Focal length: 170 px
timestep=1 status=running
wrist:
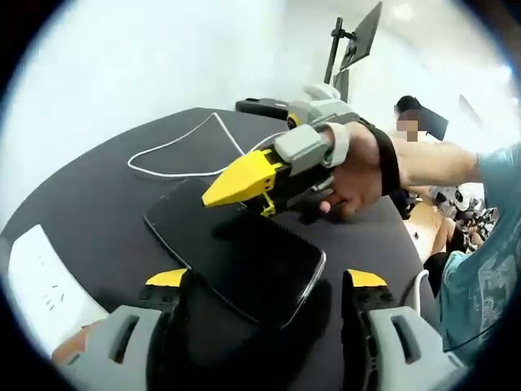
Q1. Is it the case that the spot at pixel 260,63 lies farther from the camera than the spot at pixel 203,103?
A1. Yes.

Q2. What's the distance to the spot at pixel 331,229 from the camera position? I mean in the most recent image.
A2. Depth: 18.4 cm.

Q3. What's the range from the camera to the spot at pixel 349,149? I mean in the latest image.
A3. I'd say 14.6 cm.

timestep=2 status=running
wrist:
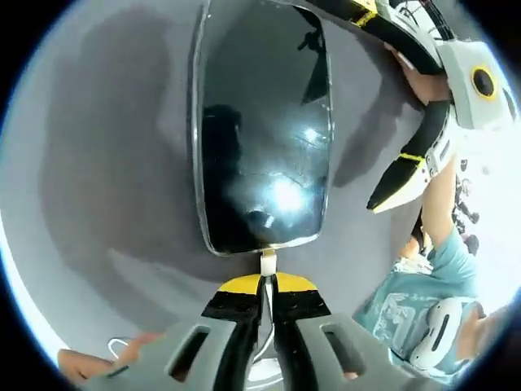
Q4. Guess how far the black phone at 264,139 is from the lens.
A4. Approximately 7.4 cm.

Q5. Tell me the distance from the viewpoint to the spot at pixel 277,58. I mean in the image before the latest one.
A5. It's roughly 175.2 cm from the lens.

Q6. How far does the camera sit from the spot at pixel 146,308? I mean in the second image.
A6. Somewhere near 7.9 cm.

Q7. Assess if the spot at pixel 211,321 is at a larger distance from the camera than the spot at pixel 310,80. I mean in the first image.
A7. No.

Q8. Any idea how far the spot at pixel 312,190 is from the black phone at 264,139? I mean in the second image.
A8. Straight line: 3.8 cm.

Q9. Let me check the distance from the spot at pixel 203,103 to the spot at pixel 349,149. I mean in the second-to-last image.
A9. Looks like 80.9 cm.

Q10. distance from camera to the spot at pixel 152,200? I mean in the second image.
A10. Depth: 6.6 cm.

